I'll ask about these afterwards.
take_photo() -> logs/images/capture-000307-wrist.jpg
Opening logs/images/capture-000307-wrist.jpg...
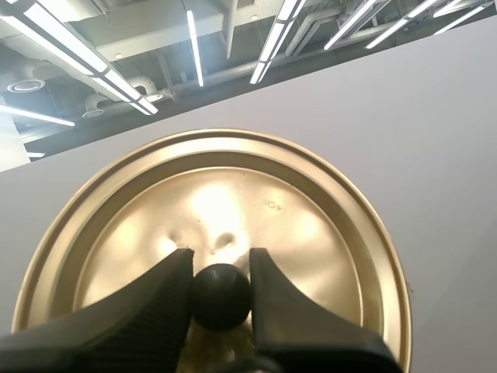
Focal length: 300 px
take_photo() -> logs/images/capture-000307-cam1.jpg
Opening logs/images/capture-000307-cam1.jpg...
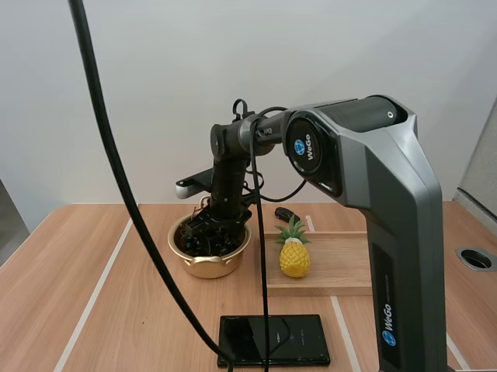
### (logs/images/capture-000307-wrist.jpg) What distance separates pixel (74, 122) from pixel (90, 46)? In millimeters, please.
1828

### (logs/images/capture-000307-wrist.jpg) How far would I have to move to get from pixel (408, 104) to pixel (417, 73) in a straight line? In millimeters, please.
54

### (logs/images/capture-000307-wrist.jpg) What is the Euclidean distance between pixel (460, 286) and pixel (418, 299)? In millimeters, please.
84

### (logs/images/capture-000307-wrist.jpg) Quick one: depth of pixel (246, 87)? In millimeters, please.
4567

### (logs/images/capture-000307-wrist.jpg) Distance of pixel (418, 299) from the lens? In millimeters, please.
529

